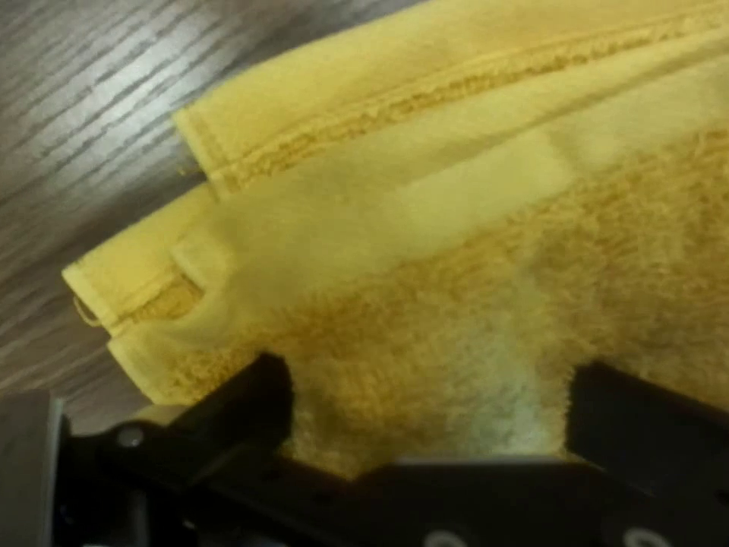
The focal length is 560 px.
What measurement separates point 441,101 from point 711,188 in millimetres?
64

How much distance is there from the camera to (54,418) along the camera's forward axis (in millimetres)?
96

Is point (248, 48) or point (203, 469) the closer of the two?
point (203, 469)

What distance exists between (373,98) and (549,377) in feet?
0.264

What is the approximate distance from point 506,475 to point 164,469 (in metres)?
0.055

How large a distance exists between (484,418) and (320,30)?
0.101 meters

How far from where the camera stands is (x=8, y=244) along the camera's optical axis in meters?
0.134

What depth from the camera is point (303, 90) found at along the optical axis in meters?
0.124

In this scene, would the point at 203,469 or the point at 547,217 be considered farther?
the point at 547,217

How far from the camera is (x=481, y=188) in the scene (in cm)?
12.7

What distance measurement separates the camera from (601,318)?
0.457 ft

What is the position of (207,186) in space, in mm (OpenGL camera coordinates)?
(-37, 21, -131)

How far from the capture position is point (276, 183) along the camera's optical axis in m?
0.127

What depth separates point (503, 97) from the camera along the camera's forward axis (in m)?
0.126

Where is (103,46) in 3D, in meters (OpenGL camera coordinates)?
(-0.060, 0.052, -0.125)

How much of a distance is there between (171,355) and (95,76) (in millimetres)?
69

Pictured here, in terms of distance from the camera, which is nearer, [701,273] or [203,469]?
[203,469]

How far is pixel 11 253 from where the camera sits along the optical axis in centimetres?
13.5

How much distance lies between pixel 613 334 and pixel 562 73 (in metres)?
0.063

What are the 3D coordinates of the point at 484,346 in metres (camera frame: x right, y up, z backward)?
(0.029, -0.018, -0.138)

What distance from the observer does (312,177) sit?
127mm
